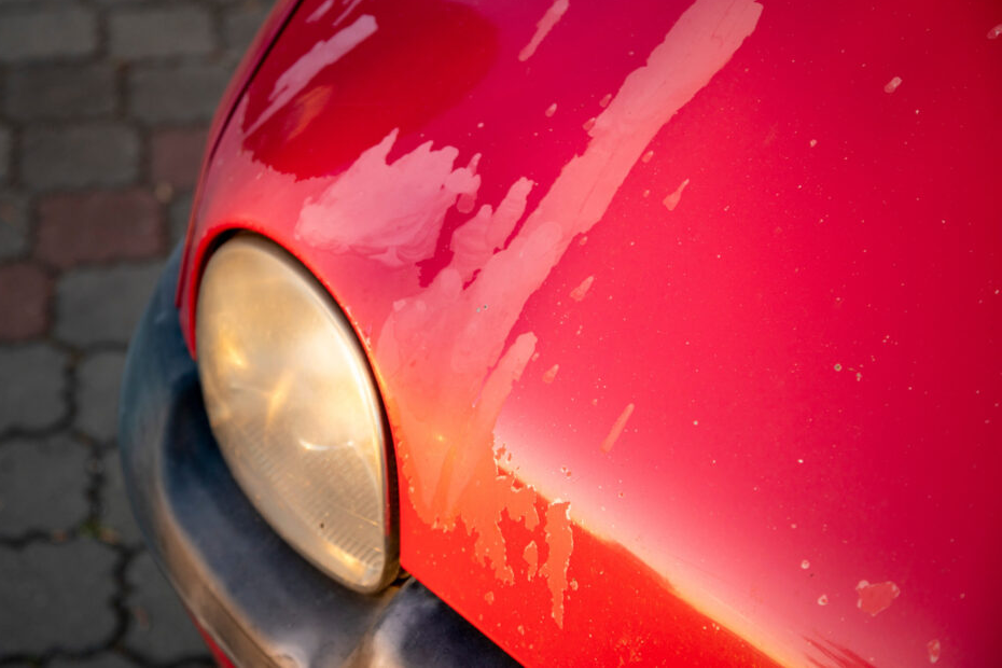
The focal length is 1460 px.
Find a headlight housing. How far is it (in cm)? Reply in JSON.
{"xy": [296, 408], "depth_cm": 112.4}
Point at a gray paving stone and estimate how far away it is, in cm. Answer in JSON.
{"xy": [35, 597], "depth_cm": 178.4}
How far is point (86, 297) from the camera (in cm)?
211.1
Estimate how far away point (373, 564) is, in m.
1.108
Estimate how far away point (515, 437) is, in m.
1.004
